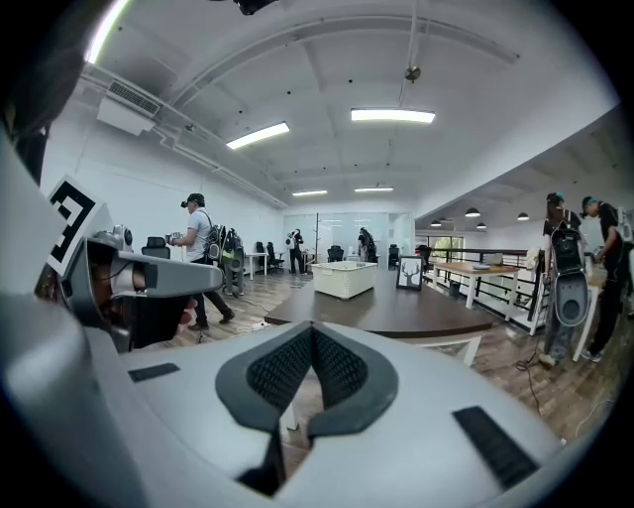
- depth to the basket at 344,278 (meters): 0.67
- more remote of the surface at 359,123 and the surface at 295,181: surface at 295,181
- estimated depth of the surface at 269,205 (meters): 5.65
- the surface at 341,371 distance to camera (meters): 0.07
